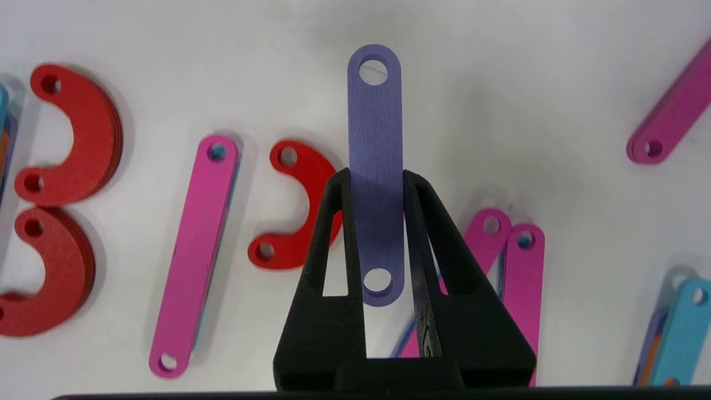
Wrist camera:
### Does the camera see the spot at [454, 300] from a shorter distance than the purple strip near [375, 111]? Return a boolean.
true

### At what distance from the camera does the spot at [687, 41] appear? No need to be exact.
19 cm

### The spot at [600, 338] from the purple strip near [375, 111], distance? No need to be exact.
19 cm

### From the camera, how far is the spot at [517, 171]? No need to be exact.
19 cm

